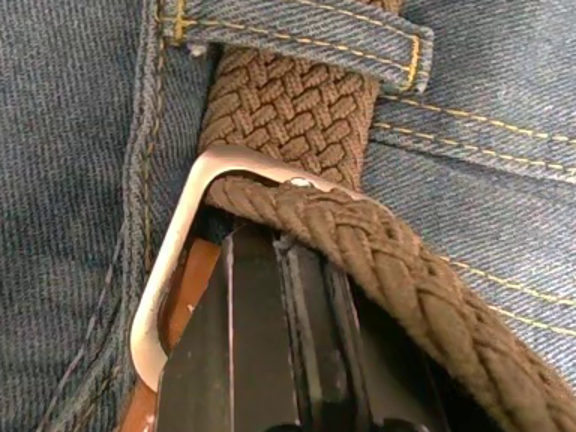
viewer distance to the buckle at (x=179, y=258): 9 centimetres.
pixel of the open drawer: No open drawer in this image.
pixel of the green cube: Can't see any green cube.
